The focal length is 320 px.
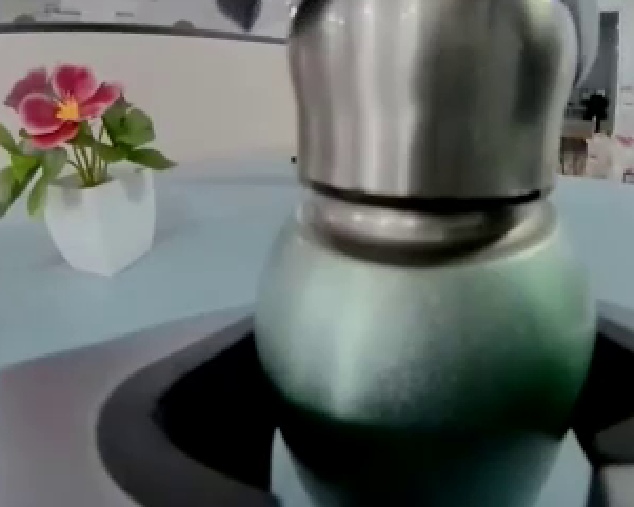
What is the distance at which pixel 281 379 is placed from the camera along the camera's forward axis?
0.09 metres

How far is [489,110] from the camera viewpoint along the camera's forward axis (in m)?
0.05

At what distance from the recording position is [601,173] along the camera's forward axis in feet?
6.95

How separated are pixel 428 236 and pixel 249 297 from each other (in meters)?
0.17

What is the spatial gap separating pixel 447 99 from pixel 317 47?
3.2 cm

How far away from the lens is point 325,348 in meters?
0.08

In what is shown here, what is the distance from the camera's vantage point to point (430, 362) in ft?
0.22

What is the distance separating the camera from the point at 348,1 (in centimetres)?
5.0

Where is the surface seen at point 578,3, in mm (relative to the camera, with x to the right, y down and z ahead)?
(59, -56, 40)

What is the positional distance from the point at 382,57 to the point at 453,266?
46 mm

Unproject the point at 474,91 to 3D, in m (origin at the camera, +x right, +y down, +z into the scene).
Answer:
(0.029, -0.030, 0.049)

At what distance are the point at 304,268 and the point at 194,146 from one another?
2.083 feet

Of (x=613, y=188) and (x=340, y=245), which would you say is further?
(x=613, y=188)

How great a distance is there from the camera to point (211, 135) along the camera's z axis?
0.64 m

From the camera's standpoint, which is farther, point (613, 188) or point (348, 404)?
point (613, 188)

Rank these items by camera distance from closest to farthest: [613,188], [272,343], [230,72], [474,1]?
[474,1] < [272,343] < [613,188] < [230,72]

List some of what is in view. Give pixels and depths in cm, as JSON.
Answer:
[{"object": "steel lid", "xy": [426, 91], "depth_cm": 5.1}]

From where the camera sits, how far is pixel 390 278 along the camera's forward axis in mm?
68
